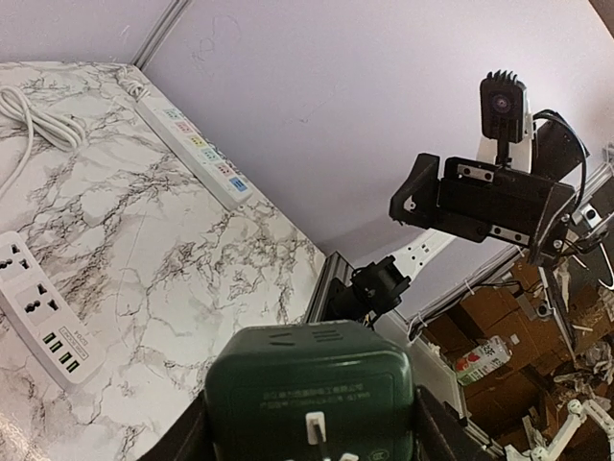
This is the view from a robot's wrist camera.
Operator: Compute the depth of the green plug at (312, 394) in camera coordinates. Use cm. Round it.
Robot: Around 8 centimetres.
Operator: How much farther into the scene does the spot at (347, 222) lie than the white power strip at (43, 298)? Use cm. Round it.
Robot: That's about 56 centimetres.
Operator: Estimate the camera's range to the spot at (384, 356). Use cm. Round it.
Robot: Maybe 8 centimetres.
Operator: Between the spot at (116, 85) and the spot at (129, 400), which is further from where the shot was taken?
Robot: The spot at (116, 85).
